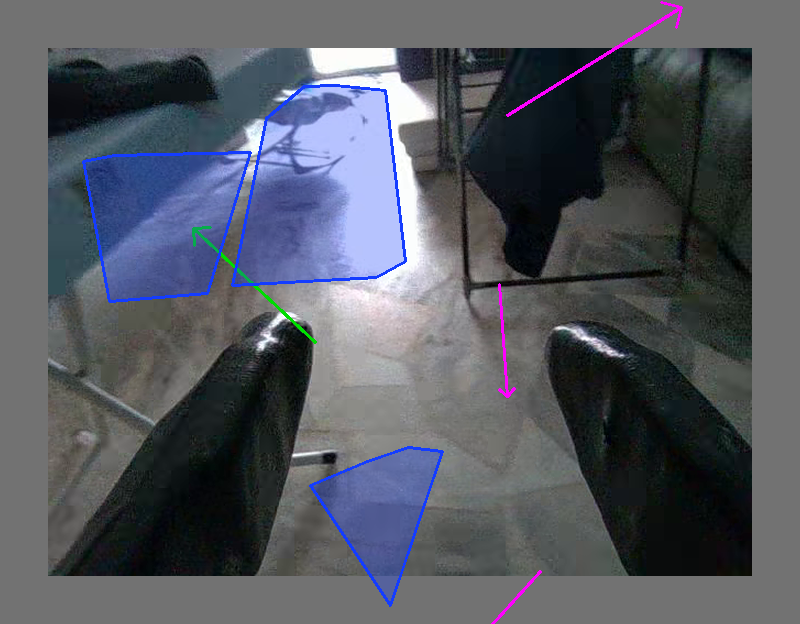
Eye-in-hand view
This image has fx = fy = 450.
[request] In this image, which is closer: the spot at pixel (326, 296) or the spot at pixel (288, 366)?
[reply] spot at pixel (288, 366)
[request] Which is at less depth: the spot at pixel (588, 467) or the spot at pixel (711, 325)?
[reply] spot at pixel (588, 467)
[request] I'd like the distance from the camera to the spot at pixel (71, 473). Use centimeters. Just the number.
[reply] 91.3
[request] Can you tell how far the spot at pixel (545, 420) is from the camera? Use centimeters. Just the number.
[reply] 88.6
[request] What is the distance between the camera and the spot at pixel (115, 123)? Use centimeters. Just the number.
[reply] 26.6
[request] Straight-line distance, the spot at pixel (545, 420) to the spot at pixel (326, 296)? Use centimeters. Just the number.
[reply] 65.6
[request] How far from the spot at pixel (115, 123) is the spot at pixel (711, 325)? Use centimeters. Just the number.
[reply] 113.9
